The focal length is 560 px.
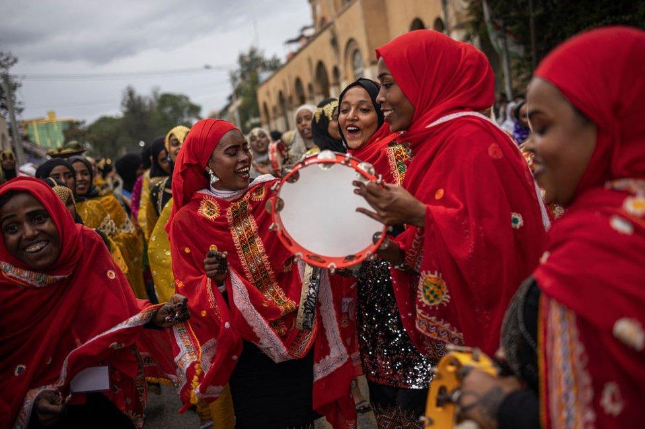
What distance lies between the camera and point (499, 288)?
2123mm

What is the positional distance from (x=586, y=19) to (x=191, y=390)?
12060 mm

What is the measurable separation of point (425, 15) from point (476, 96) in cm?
1647

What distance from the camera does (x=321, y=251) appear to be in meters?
2.32

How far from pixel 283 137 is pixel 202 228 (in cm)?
782

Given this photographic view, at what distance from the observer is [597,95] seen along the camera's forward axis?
136 centimetres

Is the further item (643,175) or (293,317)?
(293,317)

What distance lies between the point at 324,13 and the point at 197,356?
4024 centimetres

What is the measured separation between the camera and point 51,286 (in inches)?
104

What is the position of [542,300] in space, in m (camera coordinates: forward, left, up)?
(1.42, -0.56, -0.22)

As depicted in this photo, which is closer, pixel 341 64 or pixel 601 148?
pixel 601 148

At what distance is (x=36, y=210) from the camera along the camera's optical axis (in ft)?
8.46

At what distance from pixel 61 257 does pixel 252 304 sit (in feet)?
3.11

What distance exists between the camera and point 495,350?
2.07 meters

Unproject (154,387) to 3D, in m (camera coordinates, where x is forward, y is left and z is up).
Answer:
(5.39, 1.62, -1.67)

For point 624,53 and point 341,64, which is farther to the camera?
point 341,64

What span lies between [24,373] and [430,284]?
185 centimetres

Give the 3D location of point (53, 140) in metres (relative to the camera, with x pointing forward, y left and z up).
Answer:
(70.31, 33.82, 9.25)

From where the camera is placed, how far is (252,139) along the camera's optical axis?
29.1 feet

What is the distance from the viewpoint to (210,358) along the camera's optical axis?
2963 millimetres

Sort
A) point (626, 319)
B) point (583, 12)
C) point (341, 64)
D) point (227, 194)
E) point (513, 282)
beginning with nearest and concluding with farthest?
point (626, 319) < point (513, 282) < point (227, 194) < point (583, 12) < point (341, 64)

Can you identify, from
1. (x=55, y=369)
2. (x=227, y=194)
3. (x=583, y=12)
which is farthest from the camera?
(x=583, y=12)

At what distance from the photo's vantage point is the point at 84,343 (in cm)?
259
